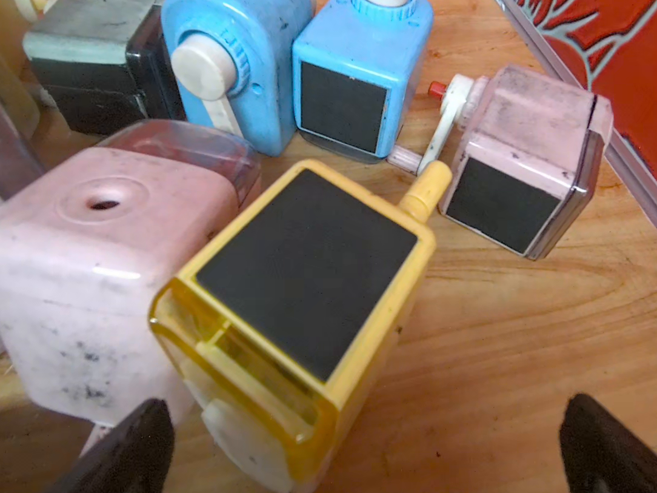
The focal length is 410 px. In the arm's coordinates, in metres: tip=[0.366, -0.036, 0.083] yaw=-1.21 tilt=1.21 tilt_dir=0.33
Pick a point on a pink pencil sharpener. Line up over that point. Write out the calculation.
Pink pencil sharpener: at (84, 245)
Spot straight below the gripper: (354, 476)
Gap right in the image ≈ -0.071 m
Gap up in the image ≈ 0.029 m
Image right, in the arm's axes = (cos(yaw), sin(yaw)) = (cos(-1.21), sin(-1.21)) = (0.353, -0.936)
Image up, in the arm's axes = (-sin(yaw), cos(yaw)) = (0.936, 0.353)
Move = gap right · image right + gap up · image up = -0.071 · (0.353, -0.936) + 0.029 · (0.936, 0.353) = (0.002, 0.077) m
New position = tip + move = (0.366, -0.036) + (0.002, 0.077) = (0.368, 0.041) m
Length of the move = √(0.002² + 0.077²) = 0.077 m
Already lined up (within 0.02 m)? 0.077 ≥ 0.02, so no
